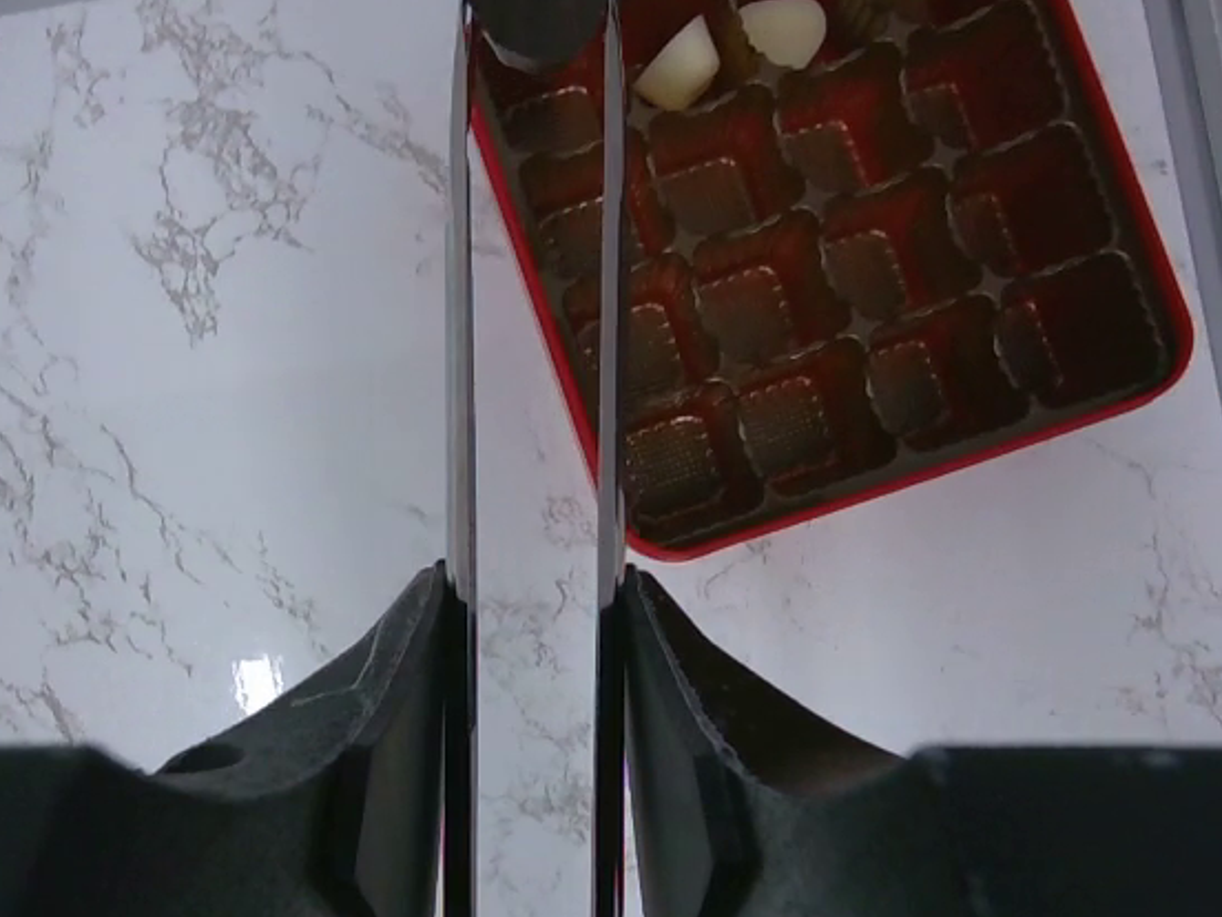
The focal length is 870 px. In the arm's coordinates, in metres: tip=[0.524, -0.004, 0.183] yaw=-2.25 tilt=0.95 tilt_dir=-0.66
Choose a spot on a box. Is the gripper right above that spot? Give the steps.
Box: pixel (1116, 368)
Where the gripper would land: (551, 567)
Offset right in the picture: about 0.184 m
Offset up in the picture: about 0.063 m
Picture right, in the arm's axes = (cos(yaw), sin(yaw)) = (cos(-2.25), sin(-2.25)) = (-0.628, -0.778)
Picture up, in the arm's axes = (-sin(yaw), cos(yaw)) = (0.778, -0.628)
Move = offset right * picture right + offset up * picture up = 0.184 * (-0.628, -0.778) + 0.063 * (0.778, -0.628) = (-0.067, -0.183) m
Target = tip + move = (0.524, -0.004) + (-0.067, -0.183) = (0.457, -0.187) m
Length of the move = sqrt((-0.067)^2 + (-0.183)^2) = 0.195 m
Lined up (within 0.02 m)? 0.195 >= 0.02, so no
